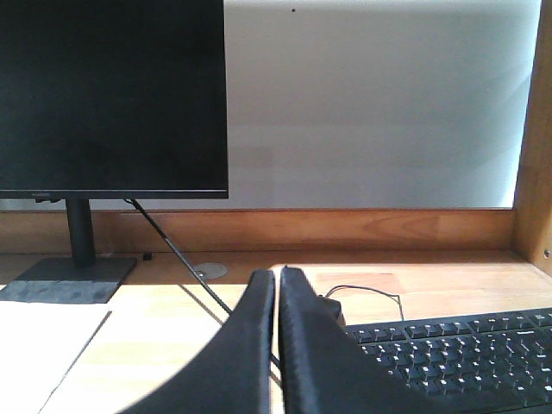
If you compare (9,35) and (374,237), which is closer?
(9,35)

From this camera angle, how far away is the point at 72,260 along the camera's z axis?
2.417 feet

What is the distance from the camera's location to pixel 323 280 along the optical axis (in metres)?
0.694

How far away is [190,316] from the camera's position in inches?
23.26

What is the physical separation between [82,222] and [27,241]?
0.578 ft

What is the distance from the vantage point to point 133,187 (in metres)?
0.612

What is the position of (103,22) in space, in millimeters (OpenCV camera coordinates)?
(-228, -225, 566)

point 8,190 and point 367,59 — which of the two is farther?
point 367,59

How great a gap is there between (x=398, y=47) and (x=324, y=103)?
0.249 meters

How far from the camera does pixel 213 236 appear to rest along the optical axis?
81.0 centimetres

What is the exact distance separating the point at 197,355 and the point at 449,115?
4.223 feet

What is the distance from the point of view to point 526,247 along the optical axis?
2.531 feet

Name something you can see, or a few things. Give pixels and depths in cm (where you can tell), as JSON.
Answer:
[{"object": "monitor cable", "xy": [181, 256]}, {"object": "keyboard", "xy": [448, 349], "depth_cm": 46.8}, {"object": "mouse", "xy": [332, 309]}]

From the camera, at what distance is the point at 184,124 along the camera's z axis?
0.592 metres

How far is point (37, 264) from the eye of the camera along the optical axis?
74.7cm

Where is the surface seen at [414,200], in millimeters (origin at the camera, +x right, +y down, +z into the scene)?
(416, 20, 1311)

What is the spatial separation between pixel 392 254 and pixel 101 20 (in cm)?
60.4

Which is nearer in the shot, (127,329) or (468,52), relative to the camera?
(127,329)
